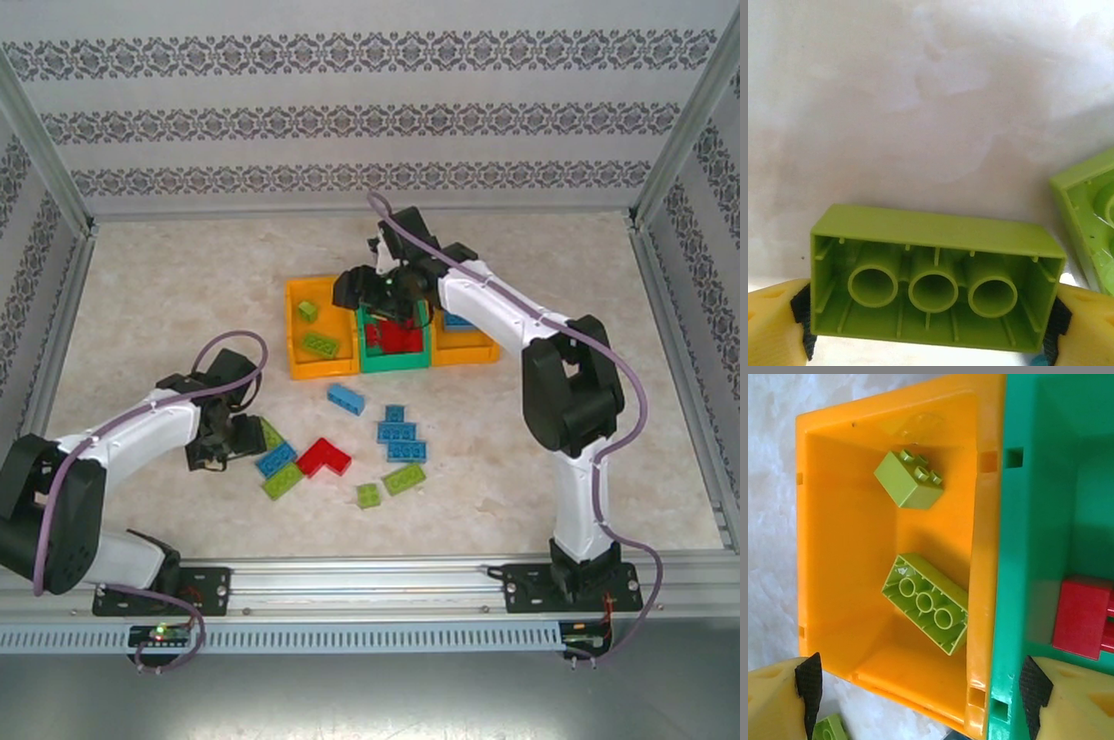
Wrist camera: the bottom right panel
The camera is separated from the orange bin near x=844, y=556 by 20.3 cm.
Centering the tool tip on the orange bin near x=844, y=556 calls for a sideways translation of 4.6 cm to the left.
